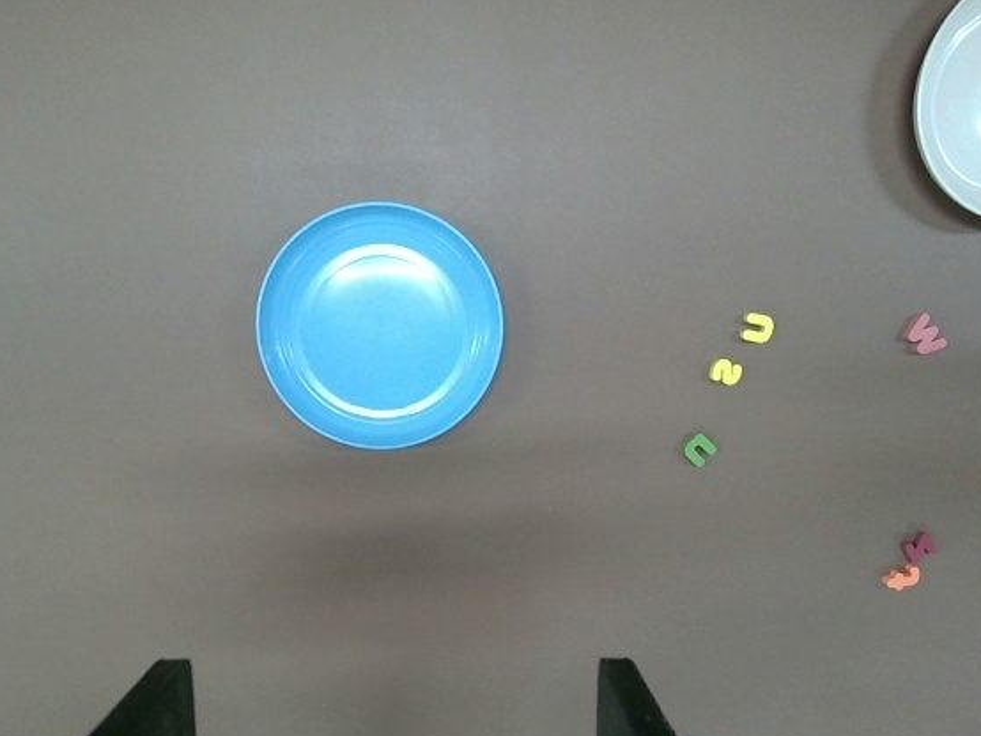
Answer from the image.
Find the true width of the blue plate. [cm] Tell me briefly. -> roughly 19.6 cm
